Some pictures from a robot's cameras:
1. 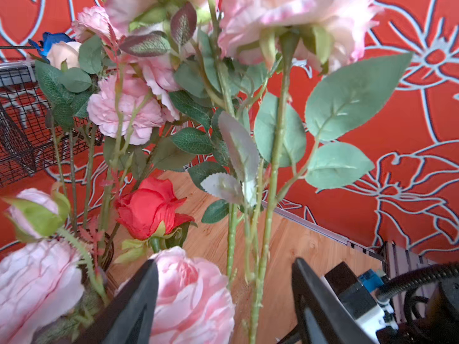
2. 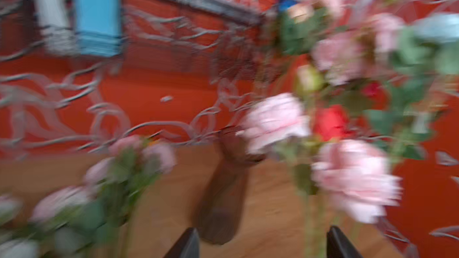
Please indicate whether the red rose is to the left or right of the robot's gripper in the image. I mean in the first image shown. Left.
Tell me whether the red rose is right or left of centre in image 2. Right.
